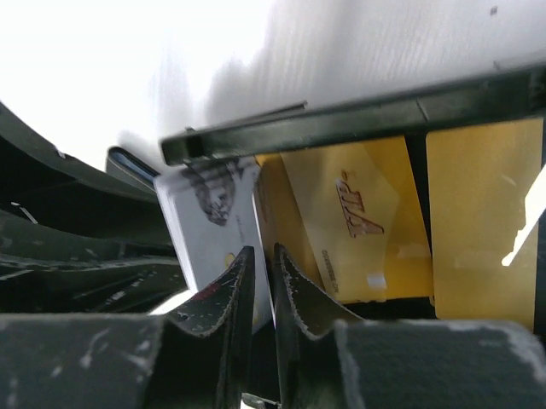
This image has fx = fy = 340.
camera range to the point at (20,22) (cm): 25
lens-to-point at (292,232) distance (cm): 17
the point at (311,308) range from camera (cm): 8
camera-to-point at (352,106) distance (cm): 8
estimated depth of the point at (100,256) (cm): 13
the point at (211,209) depth value (cm): 15
the point at (158,22) range from camera (cm): 19
